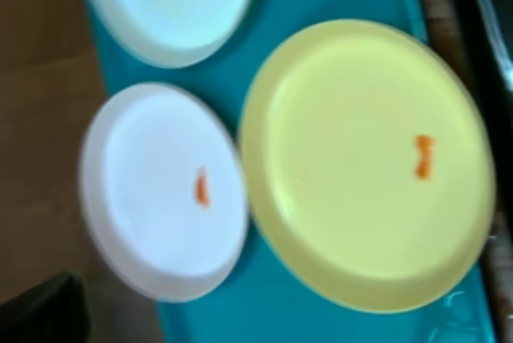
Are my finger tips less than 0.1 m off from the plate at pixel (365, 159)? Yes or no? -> No.
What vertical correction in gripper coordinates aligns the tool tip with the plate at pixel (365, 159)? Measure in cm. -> In gripper coordinates, the vertical correction needed to align with the plate at pixel (365, 159) is 9.0 cm down.
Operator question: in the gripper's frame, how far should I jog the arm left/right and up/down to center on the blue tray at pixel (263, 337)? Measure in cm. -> To line the gripper up with the blue tray at pixel (263, 337) in its own frame, it should move 3.5 cm left and 26.6 cm down.
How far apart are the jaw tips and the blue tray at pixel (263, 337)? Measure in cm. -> The fingertips are 35.0 cm from the blue tray at pixel (263, 337).
